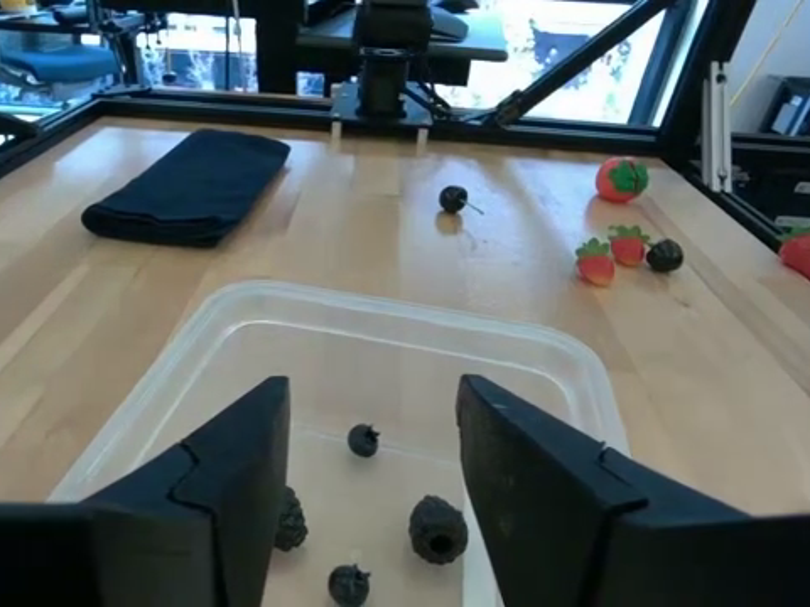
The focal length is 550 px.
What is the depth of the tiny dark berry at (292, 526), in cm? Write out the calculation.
Real span ≈ 1.9 cm
Endpoints: (288, 549), (298, 500)
Span in the image = √((298 - 288)² + (549 - 500)²) = 50 px
Distance from the camera = focal length × real span / span in the image = 550 × 1.9 / 50 = 20.9 cm
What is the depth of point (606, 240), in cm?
49.7
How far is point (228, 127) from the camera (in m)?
0.72
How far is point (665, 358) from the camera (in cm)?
35.0
